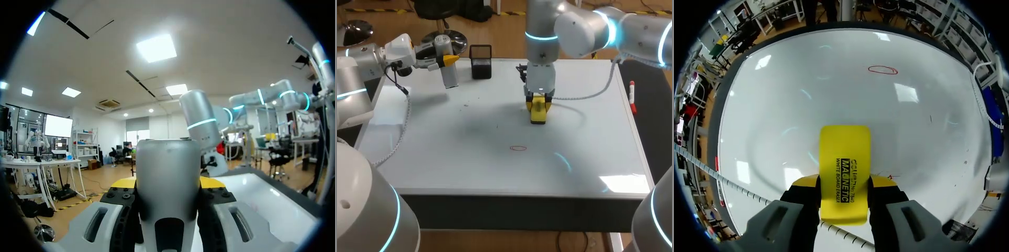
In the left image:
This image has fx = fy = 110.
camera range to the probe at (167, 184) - 0.07 m
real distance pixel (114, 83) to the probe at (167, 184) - 3.23 m
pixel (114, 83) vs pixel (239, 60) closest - pixel (239, 60)
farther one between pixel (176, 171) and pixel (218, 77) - pixel (218, 77)
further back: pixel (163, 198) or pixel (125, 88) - pixel (125, 88)
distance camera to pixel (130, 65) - 2.01 m
